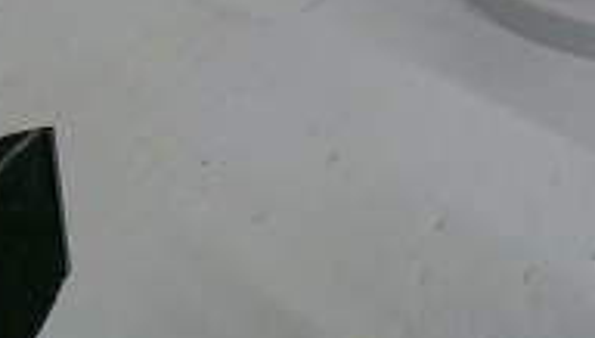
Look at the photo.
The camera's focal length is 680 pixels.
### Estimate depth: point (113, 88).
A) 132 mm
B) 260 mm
B)

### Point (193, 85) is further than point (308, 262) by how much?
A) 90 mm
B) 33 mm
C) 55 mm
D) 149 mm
C)

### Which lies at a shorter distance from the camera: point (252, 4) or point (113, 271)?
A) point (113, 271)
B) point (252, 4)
A)

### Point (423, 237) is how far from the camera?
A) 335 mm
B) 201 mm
B)

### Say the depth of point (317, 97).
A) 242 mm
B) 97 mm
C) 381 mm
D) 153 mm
A)

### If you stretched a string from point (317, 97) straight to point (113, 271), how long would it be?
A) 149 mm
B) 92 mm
B)

